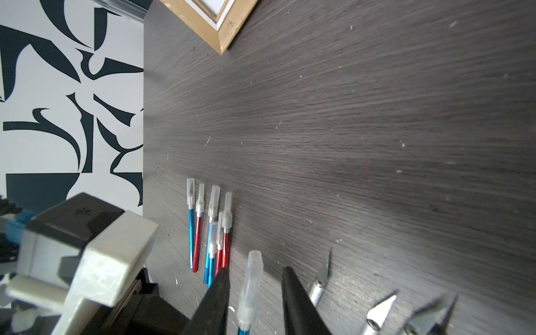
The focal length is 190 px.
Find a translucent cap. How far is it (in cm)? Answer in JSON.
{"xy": [215, 194], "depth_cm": 25.3}
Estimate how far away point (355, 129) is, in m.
0.13
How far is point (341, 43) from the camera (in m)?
0.13
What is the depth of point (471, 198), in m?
0.09
